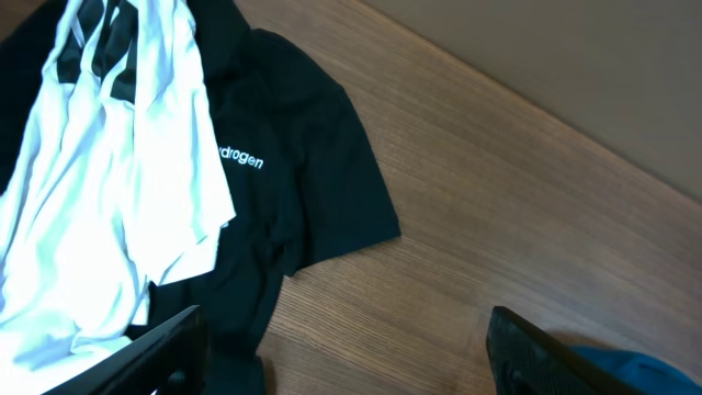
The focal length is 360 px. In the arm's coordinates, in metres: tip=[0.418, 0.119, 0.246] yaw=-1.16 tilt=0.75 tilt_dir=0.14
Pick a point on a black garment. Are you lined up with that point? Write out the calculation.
Black garment: at (313, 204)
Where the gripper would land if lowered straight down: (285, 300)
Error right in the picture ~ 0.022 m
Error up in the picture ~ 0.094 m
Picture right, in the arm's axes = (cos(yaw), sin(yaw)) = (cos(-1.16), sin(-1.16)) = (0.399, -0.917)
Picture up, in the arm's axes = (-sin(yaw), cos(yaw)) = (0.917, 0.399)
Move = error right * picture right + error up * picture up = 0.022 * (0.399, -0.917) + 0.094 * (0.917, 0.399) = (0.095, 0.017) m
Target = tip + move = (0.418, 0.119) + (0.095, 0.017) = (0.513, 0.136) m
Distance to move = sqrt(0.095**2 + 0.017**2) = 0.097 m
Lined up (within 0.02 m)? 0.097 >= 0.02, so no
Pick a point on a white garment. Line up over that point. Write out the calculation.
White garment: at (115, 201)
Where the gripper would land if lowered straight down: (285, 300)
Error right in the picture ~ -0.148 m
Error up in the picture ~ 0.081 m
Picture right, in the arm's axes = (cos(yaw), sin(yaw)) = (cos(-1.16), sin(-1.16)) = (0.399, -0.917)
Picture up, in the arm's axes = (-sin(yaw), cos(yaw)) = (0.917, 0.399)
Move = error right * picture right + error up * picture up = -0.148 * (0.399, -0.917) + 0.081 * (0.917, 0.399) = (0.015, 0.168) m
Target = tip + move = (0.418, 0.119) + (0.015, 0.168) = (0.433, 0.287) m
Distance to move = sqrt(0.015**2 + 0.168**2) = 0.169 m
Lined up already (within 0.02 m)? 0.169 >= 0.02, so no
